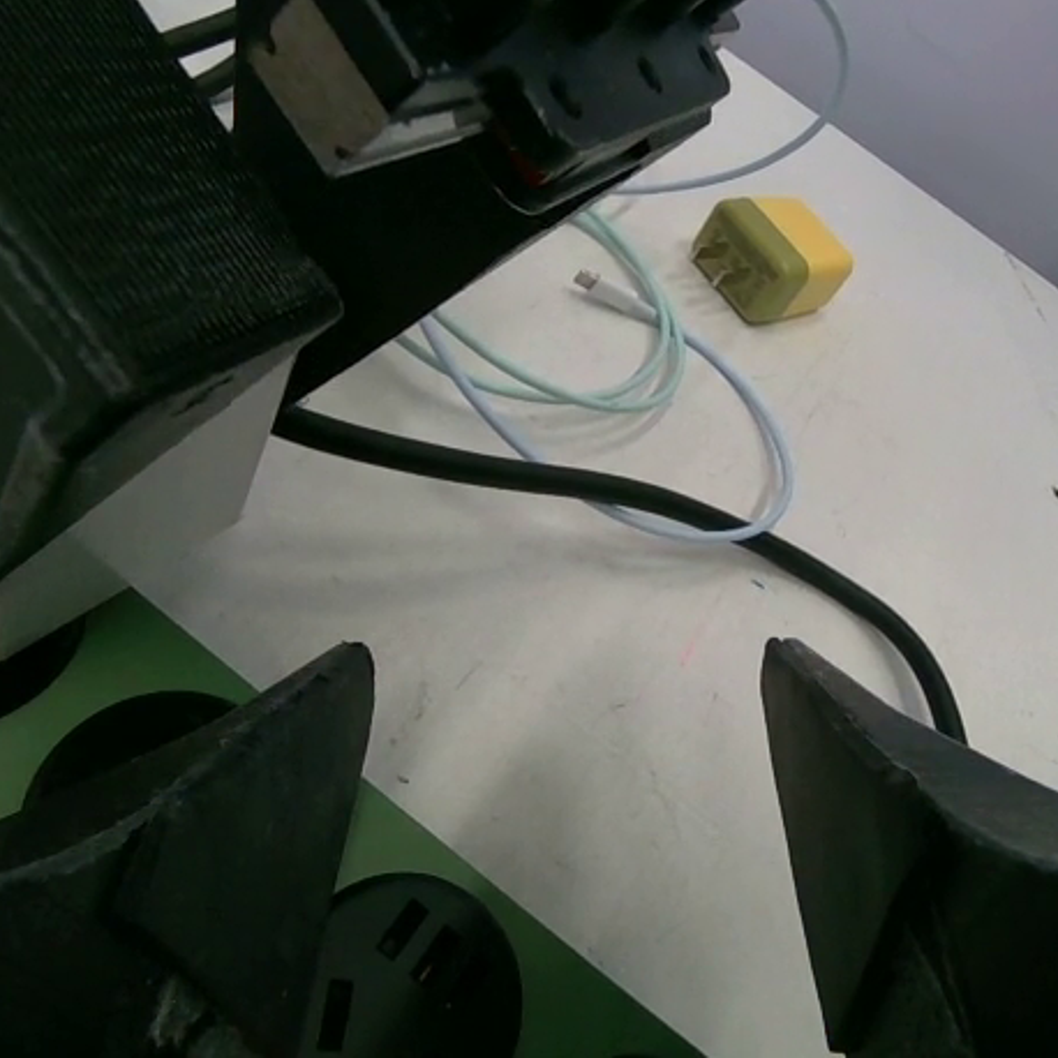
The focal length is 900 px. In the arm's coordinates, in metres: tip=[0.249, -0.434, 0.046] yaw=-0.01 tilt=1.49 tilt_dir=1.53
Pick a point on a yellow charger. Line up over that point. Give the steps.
Yellow charger: at (770, 255)
Going straight down, the gripper lands at: (482, 768)
Error right in the image ≈ 0.080 m
Error up in the image ≈ 0.187 m
Image right, in the arm's axes = (cos(yaw), sin(yaw)) = (cos(-0.01), sin(-0.01)) = (1.000, -0.010)
Image up, in the arm's axes = (-sin(yaw), cos(yaw)) = (0.010, 1.000)
Move = error right × image right + error up × image up = 0.080 × (1.000, -0.010) + 0.187 × (0.010, 1.000) = (0.082, 0.186) m
New position = tip + move = (0.249, -0.434) + (0.082, 0.186) = (0.331, -0.248) m
Distance to move = √(0.082² + 0.186²) = 0.203 m
Lined up before moving (within 0.02 m)? 0.203 ≥ 0.02, so no
